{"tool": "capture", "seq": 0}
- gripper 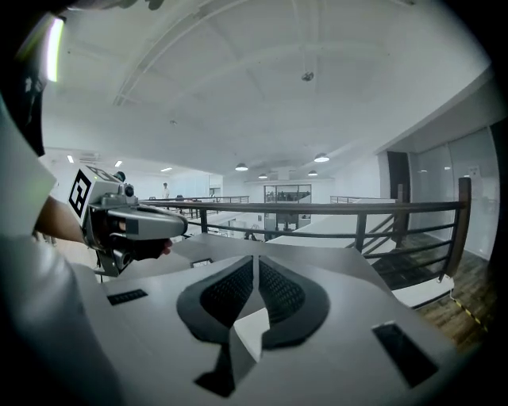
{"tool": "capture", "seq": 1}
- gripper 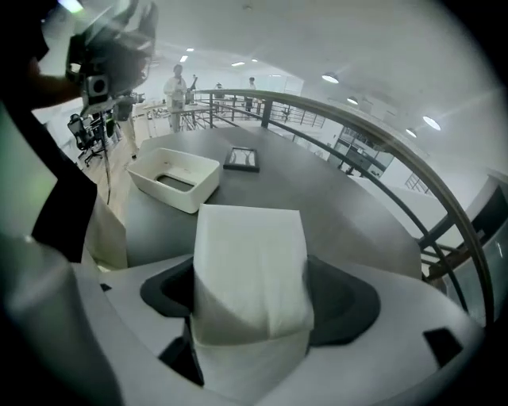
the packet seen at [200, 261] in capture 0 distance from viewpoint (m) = 0.57
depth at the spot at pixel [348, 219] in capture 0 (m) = 1.86
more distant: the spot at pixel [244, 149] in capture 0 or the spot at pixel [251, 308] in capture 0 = spot at pixel [244, 149] in capture 0
